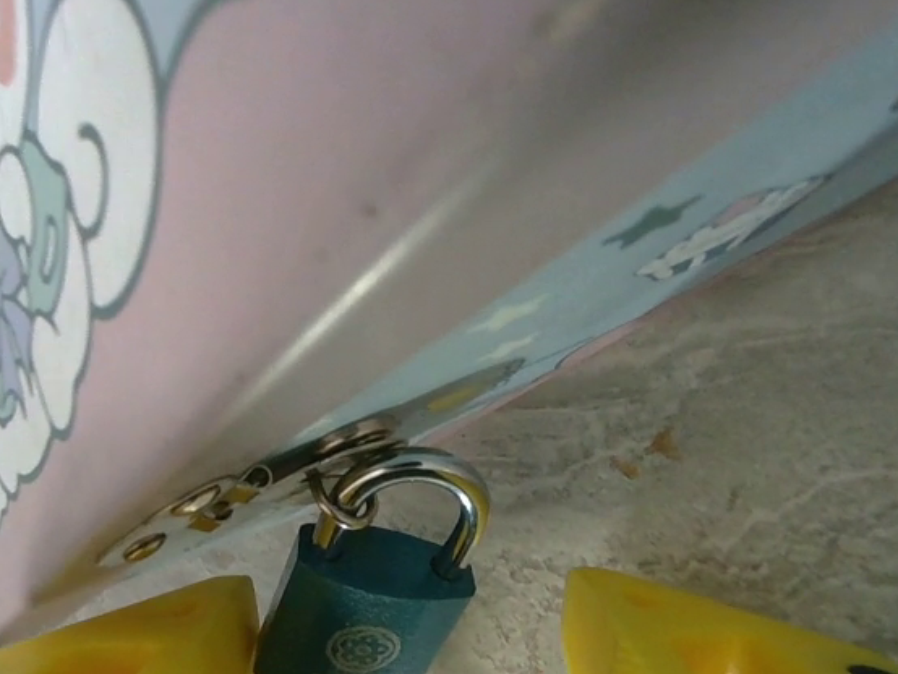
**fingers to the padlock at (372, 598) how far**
0.013 metres

